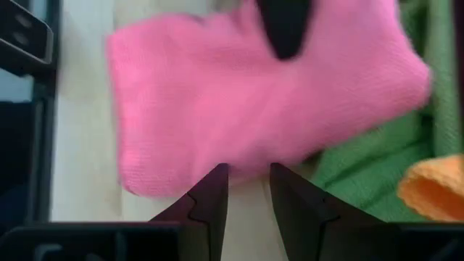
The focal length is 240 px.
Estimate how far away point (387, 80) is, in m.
0.095
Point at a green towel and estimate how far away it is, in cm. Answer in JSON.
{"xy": [363, 167], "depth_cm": 11.3}
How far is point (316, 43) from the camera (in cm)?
10.9
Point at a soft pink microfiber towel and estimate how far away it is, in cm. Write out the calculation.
Location: (220, 104)
Opposite edges: (118, 114), (419, 58)
Size in the image = sqrt((419 - 118)**2 + (114 - 58)**2) = 306 px
Real size ~ 15.3 cm
Distance = focal length * real size / size in the image = 240 * 15.3 / 306 = 12.0 cm
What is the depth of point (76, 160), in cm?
17.0
